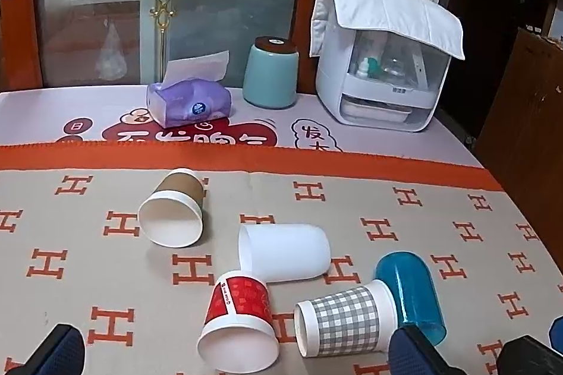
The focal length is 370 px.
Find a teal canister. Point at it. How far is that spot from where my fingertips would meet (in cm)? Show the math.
Where the fingertips would meet: pixel (232, 321), depth ≈ 13.1 cm
Teal canister: pixel (270, 73), depth ≈ 68.4 cm
Ahead = object depth - fingertip depth = 68.4 - 13.1 = 55.3 cm
Right of the fingertips ≈ 7.5 cm
Down from the fingertips ≈ -33.7 cm
Straight-line distance = sqrt(ahead^2 + right^2 + down^2) = sqrt(55.3^2 + 7.5^2 + (-33.7)^2) = 65.2 cm
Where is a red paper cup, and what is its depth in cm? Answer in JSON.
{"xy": [239, 325], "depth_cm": 28.7}
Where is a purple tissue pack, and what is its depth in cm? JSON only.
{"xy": [188, 101], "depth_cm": 62.9}
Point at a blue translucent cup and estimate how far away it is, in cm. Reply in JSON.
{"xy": [411, 293], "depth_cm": 33.5}
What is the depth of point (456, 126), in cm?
262.2
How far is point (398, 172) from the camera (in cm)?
60.7
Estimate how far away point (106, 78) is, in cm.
80.7
